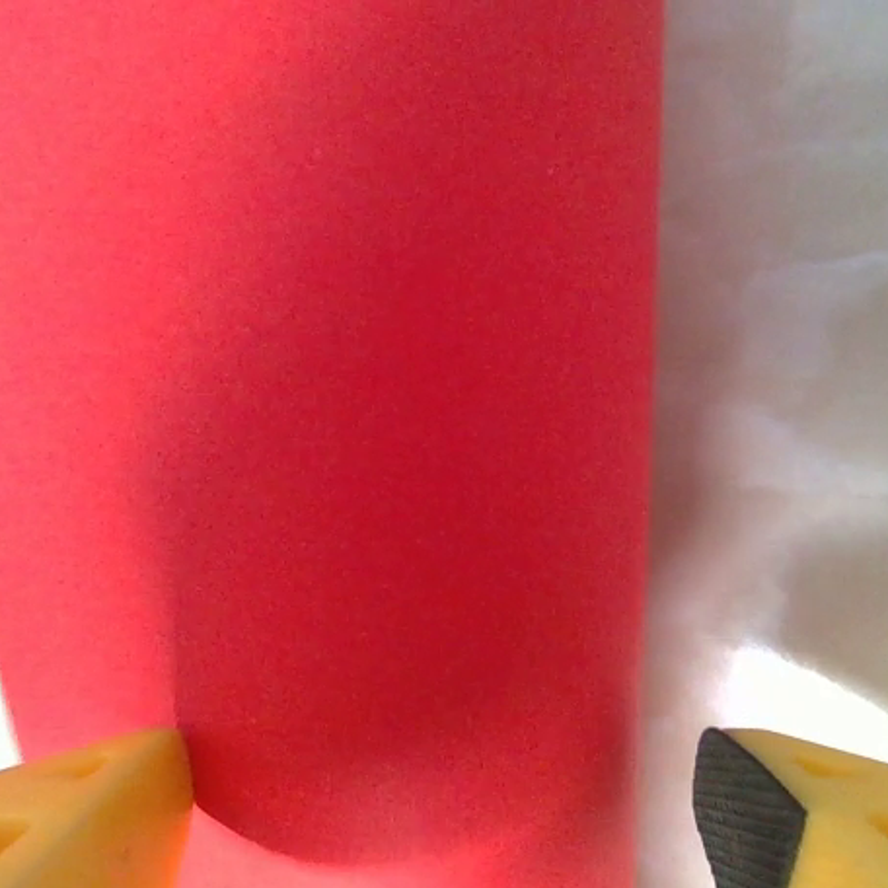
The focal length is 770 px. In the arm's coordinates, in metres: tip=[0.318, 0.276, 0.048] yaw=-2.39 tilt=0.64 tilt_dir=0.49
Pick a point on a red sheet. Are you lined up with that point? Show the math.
Red sheet: pixel (279, 283)
Spot straight below the gripper: (459, 757)
Error right in the image ~ -0.018 m
Error up in the image ~ 0.057 m
Image right, in the arm's axes = (cos(yaw), sin(yaw)) = (cos(-2.39), sin(-2.39)) = (-0.731, -0.683)
Image up, in the arm's axes = (-sin(yaw), cos(yaw)) = (0.683, -0.731)
Move = error right * image right + error up * image up = -0.018 * (-0.731, -0.683) + 0.057 * (0.683, -0.731) = (0.052, -0.029) m
New position = tip + move = (0.318, 0.276) + (0.052, -0.029) = (0.370, 0.247) m
Length of the move = sqrt(0.052**2 + (-0.029)**2) = 0.060 m
Lined up (within 0.02 m)? 0.060 >= 0.02, so no
